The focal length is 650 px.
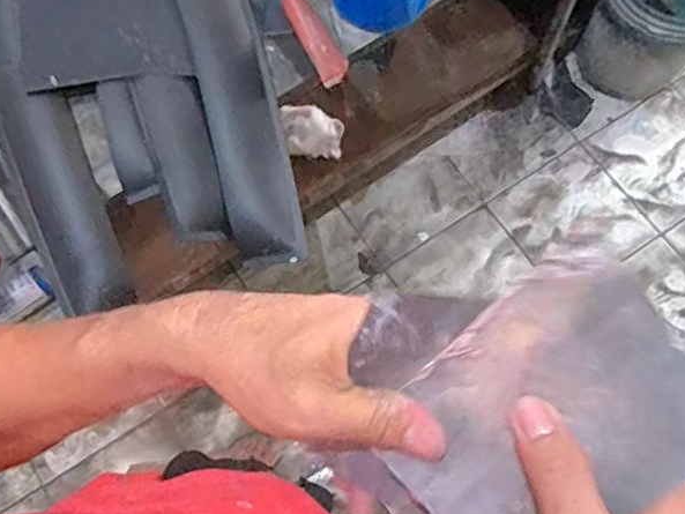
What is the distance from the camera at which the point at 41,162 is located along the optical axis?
3.393 feet

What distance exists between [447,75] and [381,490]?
59.44 inches

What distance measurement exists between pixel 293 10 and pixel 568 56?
42.19 inches

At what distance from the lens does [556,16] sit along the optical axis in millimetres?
1600

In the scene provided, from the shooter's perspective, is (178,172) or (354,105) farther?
(354,105)

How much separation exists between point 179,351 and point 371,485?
0.12 m

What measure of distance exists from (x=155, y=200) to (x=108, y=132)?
133 millimetres

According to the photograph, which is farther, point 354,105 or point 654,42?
point 654,42

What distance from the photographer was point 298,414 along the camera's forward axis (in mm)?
284

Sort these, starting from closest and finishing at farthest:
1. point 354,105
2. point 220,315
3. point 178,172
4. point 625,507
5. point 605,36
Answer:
point 625,507 → point 220,315 → point 178,172 → point 354,105 → point 605,36

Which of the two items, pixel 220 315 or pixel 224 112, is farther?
pixel 224 112

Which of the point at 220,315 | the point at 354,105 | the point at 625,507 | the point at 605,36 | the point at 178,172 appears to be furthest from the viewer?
the point at 605,36

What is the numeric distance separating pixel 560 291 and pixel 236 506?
0.26 metres

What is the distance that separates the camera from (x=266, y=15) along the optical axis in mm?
1105

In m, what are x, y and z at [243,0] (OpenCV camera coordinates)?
(-0.168, -0.431, 1.106)

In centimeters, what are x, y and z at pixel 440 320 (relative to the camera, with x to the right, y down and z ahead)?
(4.2, 2.7, 27.6)

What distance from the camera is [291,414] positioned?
284 mm

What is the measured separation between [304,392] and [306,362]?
0.01 m

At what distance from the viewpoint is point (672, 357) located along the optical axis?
0.816 feet

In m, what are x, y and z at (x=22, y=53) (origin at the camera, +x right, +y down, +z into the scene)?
(-0.518, -0.328, 1.057)

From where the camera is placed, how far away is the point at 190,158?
3.313 ft

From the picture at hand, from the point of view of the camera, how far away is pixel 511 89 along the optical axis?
5.717 ft

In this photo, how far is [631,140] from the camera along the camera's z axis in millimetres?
1850
